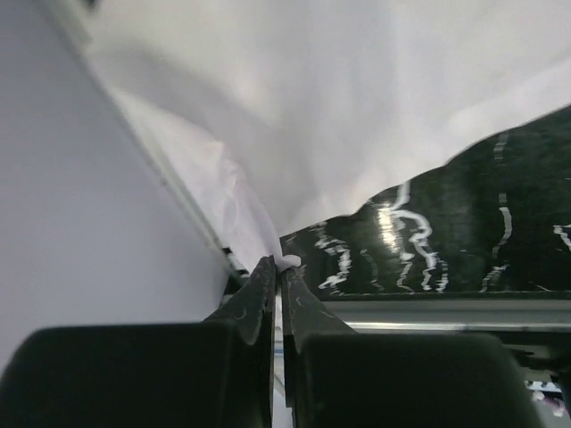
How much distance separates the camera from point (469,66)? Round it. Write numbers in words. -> Thirteen centimetres.
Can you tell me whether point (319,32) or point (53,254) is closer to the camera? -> Point (319,32).
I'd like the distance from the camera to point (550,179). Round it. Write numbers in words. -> Sixteen centimetres.
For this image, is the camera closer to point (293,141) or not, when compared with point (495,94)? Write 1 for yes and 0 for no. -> 0
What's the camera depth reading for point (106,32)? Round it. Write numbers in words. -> Sixteen centimetres.
